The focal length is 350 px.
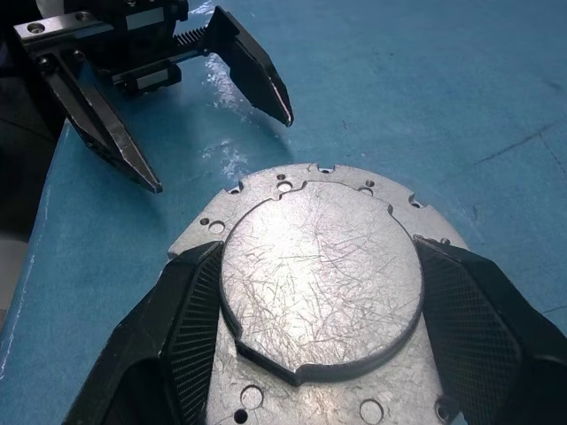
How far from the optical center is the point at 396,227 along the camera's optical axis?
0.10 metres

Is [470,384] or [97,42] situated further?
[97,42]

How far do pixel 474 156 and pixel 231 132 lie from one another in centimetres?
13.9

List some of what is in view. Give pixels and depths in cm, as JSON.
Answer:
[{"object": "lid", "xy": [321, 283], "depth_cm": 9.3}]

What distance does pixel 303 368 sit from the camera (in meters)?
0.08

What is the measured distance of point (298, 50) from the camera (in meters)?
0.26

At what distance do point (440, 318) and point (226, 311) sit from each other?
54 millimetres

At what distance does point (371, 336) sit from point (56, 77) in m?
0.16

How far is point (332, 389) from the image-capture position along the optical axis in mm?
80

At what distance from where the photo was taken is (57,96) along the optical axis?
147 millimetres

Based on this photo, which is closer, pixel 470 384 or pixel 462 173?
pixel 470 384

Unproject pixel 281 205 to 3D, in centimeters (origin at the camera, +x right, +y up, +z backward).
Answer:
(0.1, 0.2, -11.1)

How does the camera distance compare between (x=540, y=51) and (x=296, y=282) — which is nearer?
(x=296, y=282)

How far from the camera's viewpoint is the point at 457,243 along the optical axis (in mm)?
106

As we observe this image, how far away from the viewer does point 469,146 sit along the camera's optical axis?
7.81 inches

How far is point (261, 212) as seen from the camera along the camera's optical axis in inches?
4.33

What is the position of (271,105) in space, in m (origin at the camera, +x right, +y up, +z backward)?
(-0.003, 0.057, -0.187)

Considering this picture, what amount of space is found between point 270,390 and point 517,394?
4.9 cm
